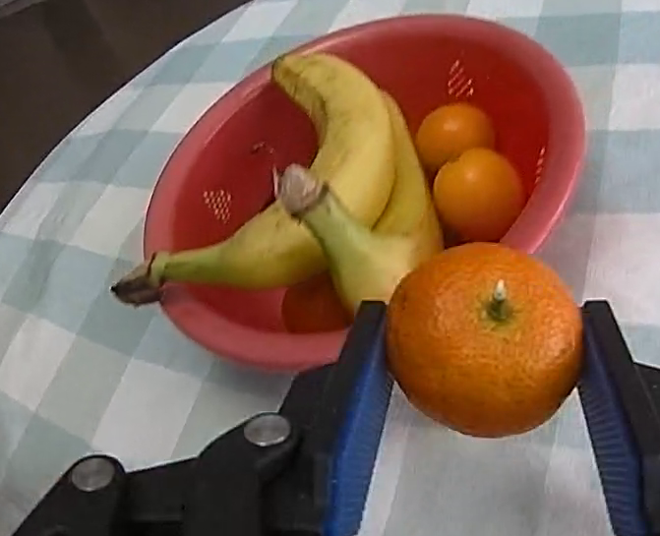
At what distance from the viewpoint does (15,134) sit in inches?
75.29

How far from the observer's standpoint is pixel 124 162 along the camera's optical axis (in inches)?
16.47

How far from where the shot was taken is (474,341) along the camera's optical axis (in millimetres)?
102

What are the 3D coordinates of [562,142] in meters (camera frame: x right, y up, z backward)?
(0.083, 0.045, -0.203)

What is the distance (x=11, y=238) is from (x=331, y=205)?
36.0cm

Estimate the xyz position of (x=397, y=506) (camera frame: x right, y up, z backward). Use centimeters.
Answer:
(2.0, -8.7, -20.8)

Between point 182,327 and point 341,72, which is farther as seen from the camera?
point 341,72

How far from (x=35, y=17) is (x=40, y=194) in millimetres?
2986

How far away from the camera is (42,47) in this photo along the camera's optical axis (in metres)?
2.385

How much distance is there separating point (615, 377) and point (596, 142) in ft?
0.692

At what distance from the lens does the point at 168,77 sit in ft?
1.561

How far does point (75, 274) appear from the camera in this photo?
0.365 meters

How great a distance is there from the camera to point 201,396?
0.274m

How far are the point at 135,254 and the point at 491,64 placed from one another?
232 millimetres

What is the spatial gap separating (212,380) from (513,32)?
212 mm

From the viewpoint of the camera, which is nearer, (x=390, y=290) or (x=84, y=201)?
(x=390, y=290)

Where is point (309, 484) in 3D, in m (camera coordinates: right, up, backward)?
(-0.004, -0.029, -0.078)

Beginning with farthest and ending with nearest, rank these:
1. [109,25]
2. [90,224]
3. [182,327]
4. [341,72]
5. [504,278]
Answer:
[109,25], [90,224], [341,72], [182,327], [504,278]

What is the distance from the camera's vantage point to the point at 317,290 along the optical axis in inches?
9.03

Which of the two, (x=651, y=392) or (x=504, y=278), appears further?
(x=504, y=278)

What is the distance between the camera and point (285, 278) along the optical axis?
8.24 inches

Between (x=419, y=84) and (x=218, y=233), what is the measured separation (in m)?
0.127

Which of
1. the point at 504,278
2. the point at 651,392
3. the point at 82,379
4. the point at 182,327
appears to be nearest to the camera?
the point at 651,392
